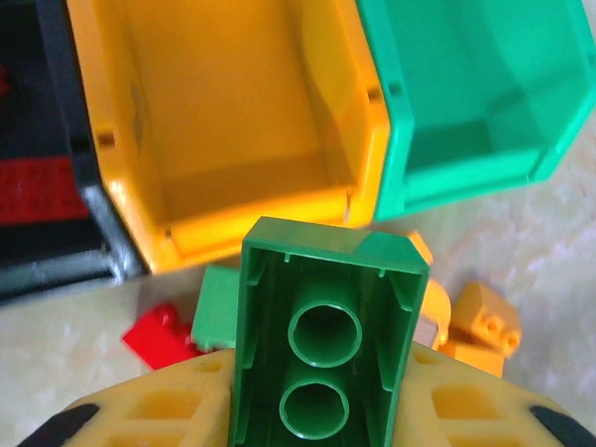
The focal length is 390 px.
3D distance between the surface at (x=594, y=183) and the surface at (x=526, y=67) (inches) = 4.7
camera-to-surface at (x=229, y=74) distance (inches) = 9.4
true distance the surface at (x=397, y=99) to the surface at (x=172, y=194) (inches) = 5.3
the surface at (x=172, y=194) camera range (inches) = 9.0
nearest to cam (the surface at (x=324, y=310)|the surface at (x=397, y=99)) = surface at (x=324, y=310)
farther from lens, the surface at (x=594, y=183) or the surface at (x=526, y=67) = surface at (x=594, y=183)
